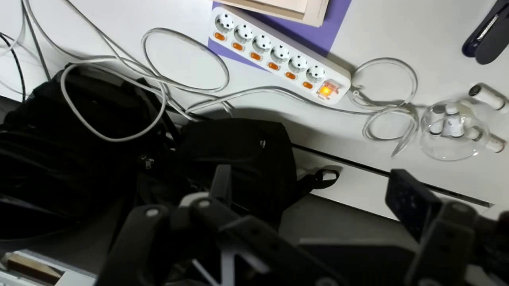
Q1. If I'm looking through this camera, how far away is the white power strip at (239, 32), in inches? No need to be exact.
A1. Roughly 24 in.

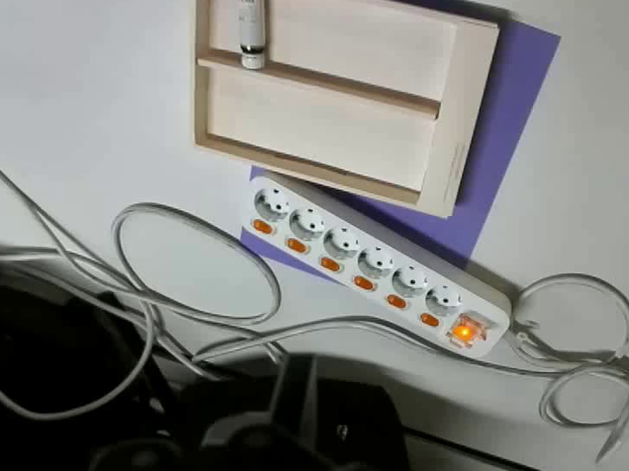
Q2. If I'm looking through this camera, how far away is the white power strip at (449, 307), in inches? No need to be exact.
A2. Roughly 28 in.

